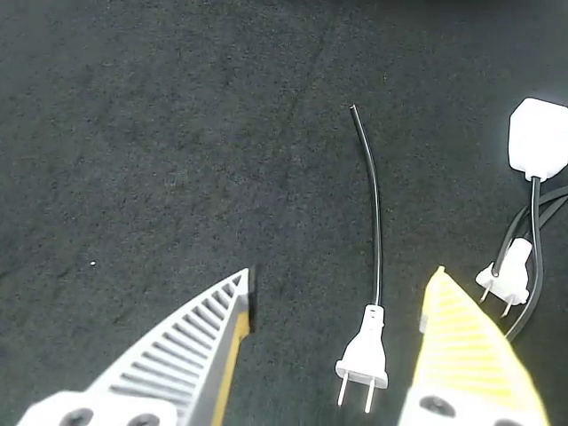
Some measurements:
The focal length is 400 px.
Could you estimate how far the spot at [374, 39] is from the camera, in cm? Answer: 29.2 cm, roughly.
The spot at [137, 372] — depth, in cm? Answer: Roughly 8.5 cm from the viewpoint.
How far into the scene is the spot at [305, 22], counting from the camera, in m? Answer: Looks like 0.295 m.
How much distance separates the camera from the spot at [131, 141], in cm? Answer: Looks like 24.7 cm.
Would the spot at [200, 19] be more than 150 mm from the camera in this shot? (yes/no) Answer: yes
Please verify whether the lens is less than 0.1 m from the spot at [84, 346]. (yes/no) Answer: no
